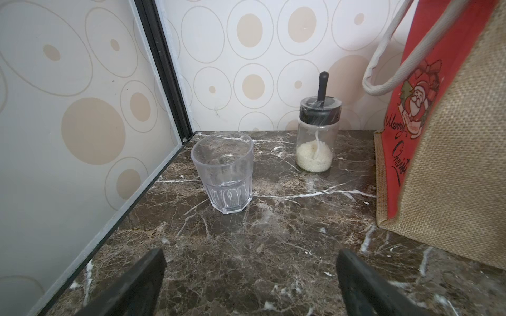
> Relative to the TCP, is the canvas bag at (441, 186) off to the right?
yes
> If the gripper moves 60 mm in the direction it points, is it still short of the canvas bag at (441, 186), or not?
yes
